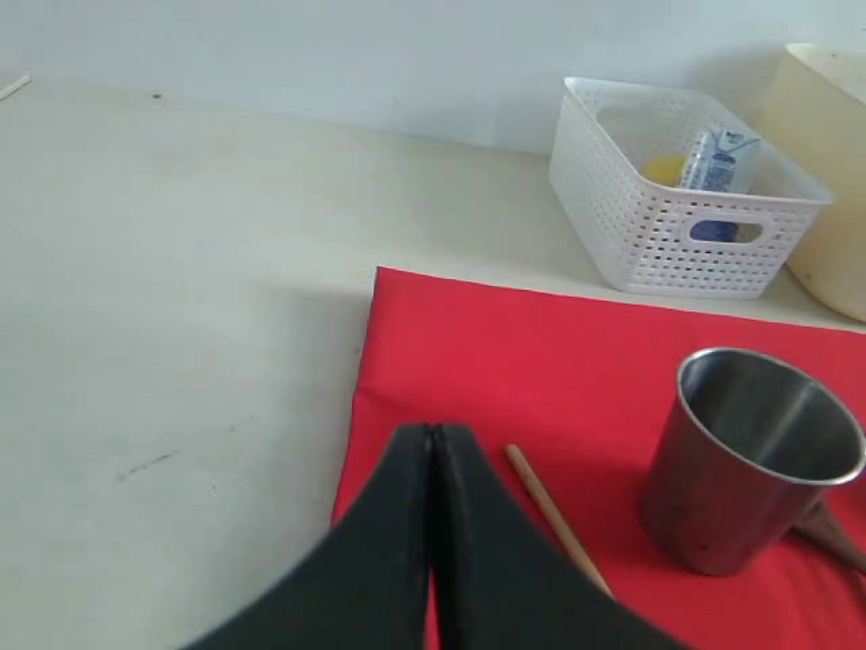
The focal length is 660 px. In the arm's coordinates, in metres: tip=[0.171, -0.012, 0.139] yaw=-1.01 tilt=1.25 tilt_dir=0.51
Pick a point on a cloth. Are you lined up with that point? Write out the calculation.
Cloth: at (558, 375)
Spot straight below the gripper: below the picture
Error right in the picture ≈ 0.098 m
Error up in the picture ≈ 0.199 m
Picture right, in the arm's axes = (cos(yaw), sin(yaw)) = (cos(-1.01), sin(-1.01)) = (0.532, -0.847)
Picture up, in the arm's axes = (-sin(yaw), cos(yaw)) = (0.847, 0.532)
Move = error right × picture right + error up × picture up = 0.098 × (0.532, -0.847) + 0.199 × (0.847, 0.532) = (0.221, 0.023) m
New position = tip + move = (0.171, -0.012) + (0.221, 0.023) = (0.392, 0.011) m
Distance to move = √(0.221² + 0.023²) = 0.222 m
Lined up (within 0.02 m)? 0.222 ≥ 0.02, so no
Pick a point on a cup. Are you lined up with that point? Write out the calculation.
Cup: at (759, 439)
Spot straight below the gripper: below the picture
Error right in the picture ≈ 0.175 m
Error up in the picture ≈ 0.132 m
Picture right, in the arm's axes = (cos(yaw), sin(yaw)) = (cos(-1.01), sin(-1.01)) = (0.532, -0.847)
Picture up, in the arm's axes = (-sin(yaw), cos(yaw)) = (0.847, 0.532)
Move = error right × picture right + error up × picture up = 0.175 × (0.532, -0.847) + 0.132 × (0.847, 0.532) = (0.205, -0.078) m
New position = tip + move = (0.171, -0.012) + (0.205, -0.078) = (0.376, -0.090) m
Distance to move = √(0.205² + (-0.078)²) = 0.219 m
Lined up (within 0.02 m)? 0.219 ≥ 0.02, so no
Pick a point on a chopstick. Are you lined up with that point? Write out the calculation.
Chopstick: at (521, 466)
Spot straight below the gripper: below the picture
Error right in the picture ≈ 0.068 m
Error up in the picture ≈ 0.131 m
Picture right, in the arm's axes = (cos(yaw), sin(yaw)) = (cos(-1.01), sin(-1.01)) = (0.532, -0.847)
Picture up, in the arm's axes = (-sin(yaw), cos(yaw)) = (0.847, 0.532)
Move = error right × picture right + error up × picture up = 0.068 × (0.532, -0.847) + 0.131 × (0.847, 0.532) = (0.147, 0.012) m
New position = tip + move = (0.171, -0.012) + (0.147, 0.012) = (0.318, 0.000) m
Distance to move = √(0.147² + 0.012²) = 0.147 m
Lined up (within 0.02 m)? 0.147 ≥ 0.02, so no
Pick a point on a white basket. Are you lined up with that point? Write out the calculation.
White basket: at (632, 222)
Spot straight below the gripper: below the picture
Error right in the picture ≈ 0.157 m
Error up in the picture ≈ 0.315 m
Picture right, in the arm's axes = (cos(yaw), sin(yaw)) = (cos(-1.01), sin(-1.01)) = (0.532, -0.847)
Picture up, in the arm's axes = (-sin(yaw), cos(yaw)) = (0.847, 0.532)
Move = error right × picture right + error up × picture up = 0.157 × (0.532, -0.847) + 0.315 × (0.847, 0.532) = (0.350, 0.035) m
New position = tip + move = (0.171, -0.012) + (0.350, 0.035) = (0.521, 0.023) m
Distance to move = √(0.350² + 0.035²) = 0.352 m
Lined up (within 0.02 m)? 0.352 ≥ 0.02, so no
